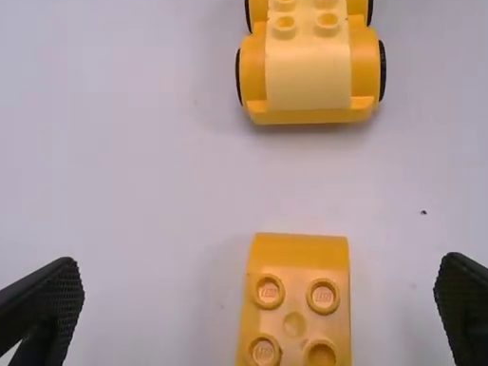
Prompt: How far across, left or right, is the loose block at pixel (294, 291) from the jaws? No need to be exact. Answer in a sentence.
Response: The sideways correction needed to align the end effector with the loose block at pixel (294, 291) is 1 centimeter right.

